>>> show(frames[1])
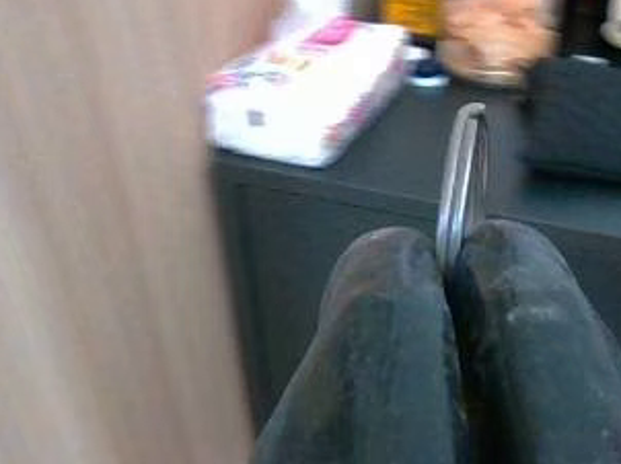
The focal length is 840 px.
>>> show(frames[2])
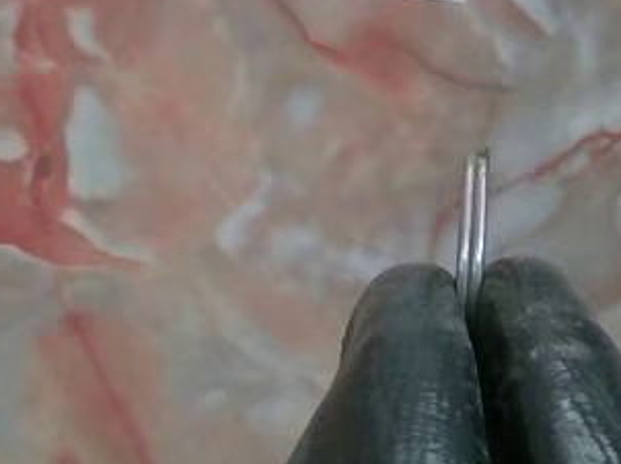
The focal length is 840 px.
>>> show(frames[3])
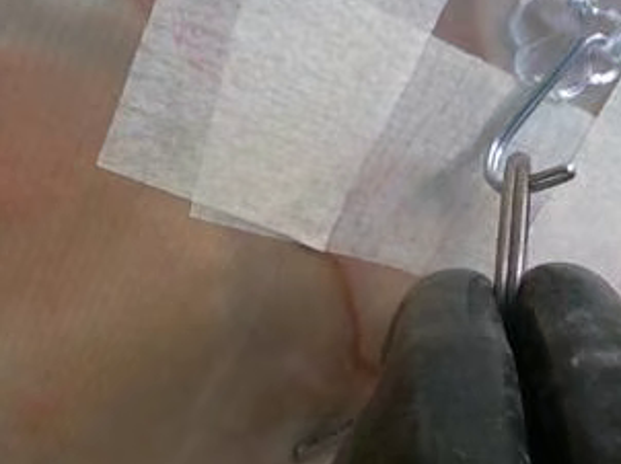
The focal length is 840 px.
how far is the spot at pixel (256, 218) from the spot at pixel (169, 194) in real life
1.3 cm
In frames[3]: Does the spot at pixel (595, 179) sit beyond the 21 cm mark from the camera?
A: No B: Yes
A
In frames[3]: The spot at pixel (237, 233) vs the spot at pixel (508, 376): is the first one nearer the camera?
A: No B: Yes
A
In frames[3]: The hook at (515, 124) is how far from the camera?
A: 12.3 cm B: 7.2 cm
A
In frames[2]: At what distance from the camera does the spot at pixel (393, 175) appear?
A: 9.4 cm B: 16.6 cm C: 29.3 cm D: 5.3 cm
C
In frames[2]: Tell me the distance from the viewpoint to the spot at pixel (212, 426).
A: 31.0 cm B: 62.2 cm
A
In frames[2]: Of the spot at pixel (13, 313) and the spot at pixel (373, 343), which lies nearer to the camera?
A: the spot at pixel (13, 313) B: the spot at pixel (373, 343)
B
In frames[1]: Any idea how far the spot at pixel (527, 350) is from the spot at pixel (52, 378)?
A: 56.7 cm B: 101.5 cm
A
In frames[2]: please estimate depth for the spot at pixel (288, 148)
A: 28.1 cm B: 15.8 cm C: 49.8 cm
A
